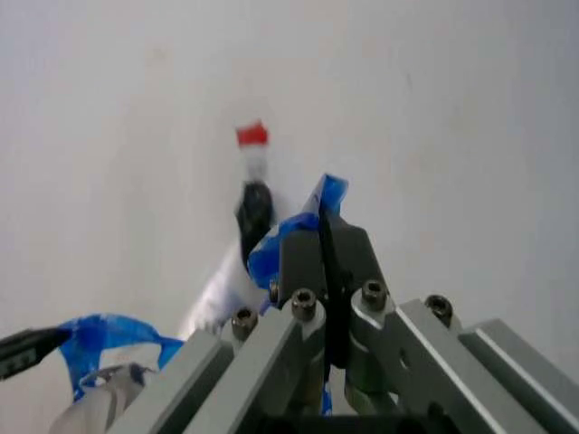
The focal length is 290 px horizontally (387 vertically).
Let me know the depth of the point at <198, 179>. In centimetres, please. 54.5 centimetres
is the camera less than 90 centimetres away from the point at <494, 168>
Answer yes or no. Yes
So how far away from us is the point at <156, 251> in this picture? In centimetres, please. 57.0 centimetres
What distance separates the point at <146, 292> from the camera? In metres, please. 0.576 metres
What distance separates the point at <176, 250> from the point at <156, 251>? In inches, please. 1.8 inches
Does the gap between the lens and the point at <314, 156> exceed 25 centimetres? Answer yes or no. Yes
